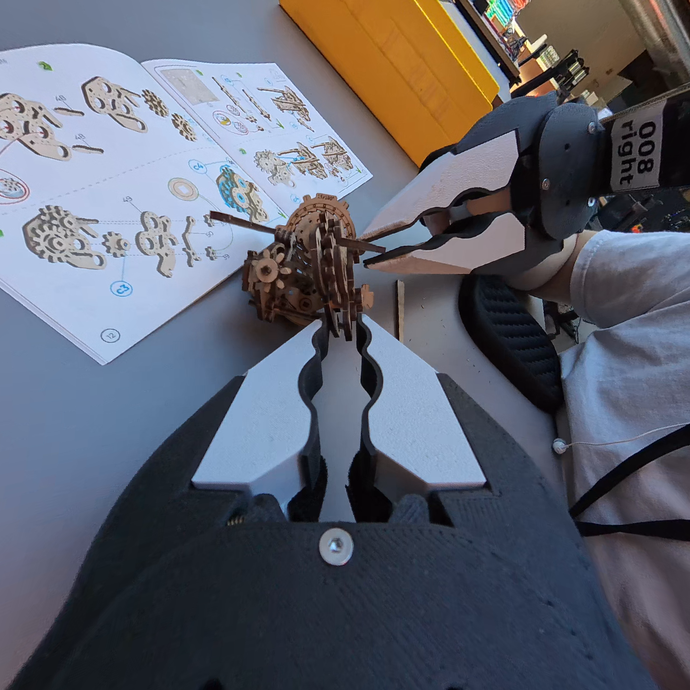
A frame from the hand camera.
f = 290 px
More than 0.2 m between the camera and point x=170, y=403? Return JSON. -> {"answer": false}
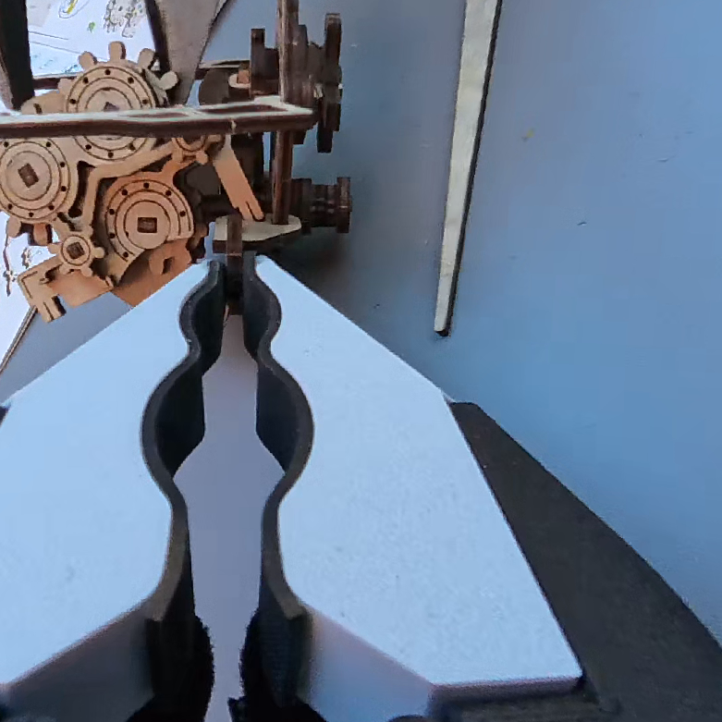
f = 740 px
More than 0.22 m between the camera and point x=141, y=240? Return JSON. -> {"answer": false}
